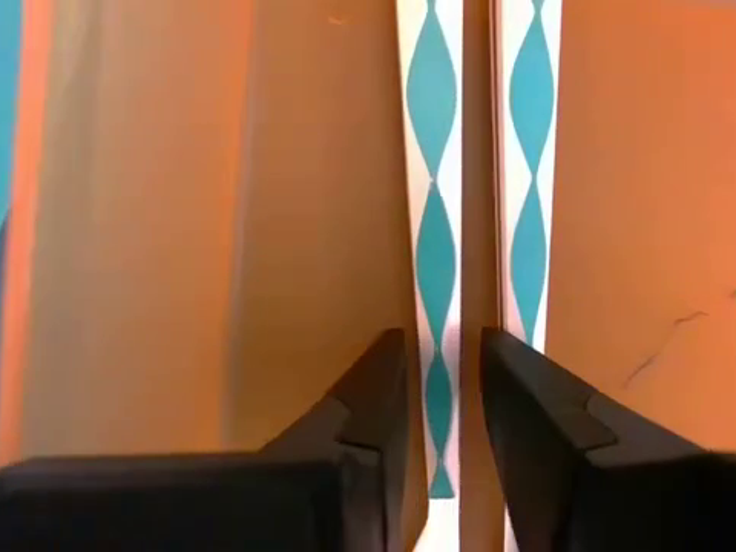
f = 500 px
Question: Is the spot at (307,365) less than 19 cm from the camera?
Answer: Yes.

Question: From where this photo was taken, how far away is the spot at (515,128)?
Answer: The spot at (515,128) sits about 10.3 cm away.

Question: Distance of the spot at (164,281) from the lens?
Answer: The depth is 10.7 cm.

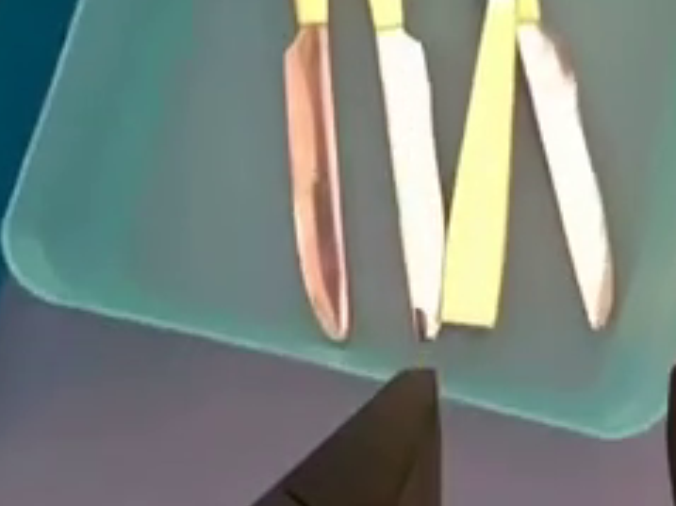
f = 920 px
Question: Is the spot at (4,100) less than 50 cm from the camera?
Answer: Yes.

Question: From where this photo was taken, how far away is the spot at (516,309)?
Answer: The spot at (516,309) sits about 30.7 cm away.

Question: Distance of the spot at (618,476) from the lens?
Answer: The depth is 29.8 cm.

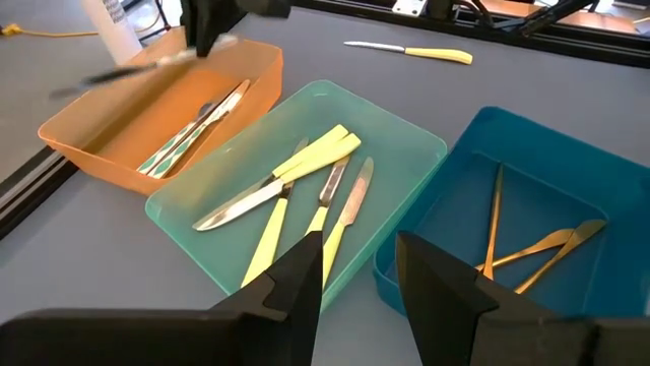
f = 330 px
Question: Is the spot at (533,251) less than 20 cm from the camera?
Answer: No.

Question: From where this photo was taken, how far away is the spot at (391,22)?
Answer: The spot at (391,22) sits about 61.9 cm away.

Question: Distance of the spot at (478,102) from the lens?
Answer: The depth is 48.4 cm.

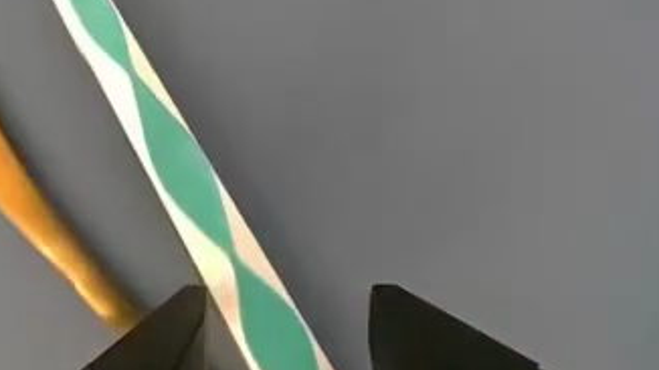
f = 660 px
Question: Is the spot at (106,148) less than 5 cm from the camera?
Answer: No.

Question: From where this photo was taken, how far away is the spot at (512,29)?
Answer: The spot at (512,29) sits about 12.1 cm away.

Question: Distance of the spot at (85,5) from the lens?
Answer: The depth is 10.6 cm.

